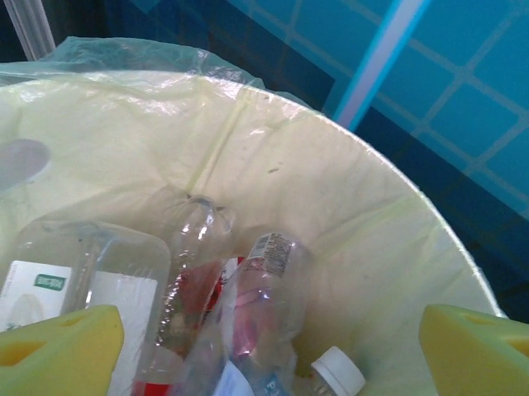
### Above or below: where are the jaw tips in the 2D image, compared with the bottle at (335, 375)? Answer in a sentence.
In the 2D image, the jaw tips are above the bottle at (335, 375).

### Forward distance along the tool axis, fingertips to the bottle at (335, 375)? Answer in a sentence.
The axial distance from the jaws to the bottle at (335, 375) is 5.6 centimetres.

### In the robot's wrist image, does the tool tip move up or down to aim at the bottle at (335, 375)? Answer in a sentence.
Going by the hand-eye camera, the hand must shift toward the bottle at (335, 375) down.

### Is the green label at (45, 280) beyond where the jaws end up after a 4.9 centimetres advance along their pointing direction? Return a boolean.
true

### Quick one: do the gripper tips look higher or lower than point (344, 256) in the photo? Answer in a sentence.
In the photo, the gripper tips appear lower than point (344, 256).

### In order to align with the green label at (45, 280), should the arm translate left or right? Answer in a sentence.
The lateral correction needed for the green label at (45, 280) is to the left.

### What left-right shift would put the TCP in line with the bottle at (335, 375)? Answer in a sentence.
The lateral shift required before the jaws line up with the bottle at (335, 375) is 3.9 centimetres to the right.

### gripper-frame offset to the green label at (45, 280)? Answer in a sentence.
The TCP reaches the green label at (45, 280) after a tool-frame translation of 11.6 centimetres to the left, 3.8 centimetres down and 6.2 centimetres forward.

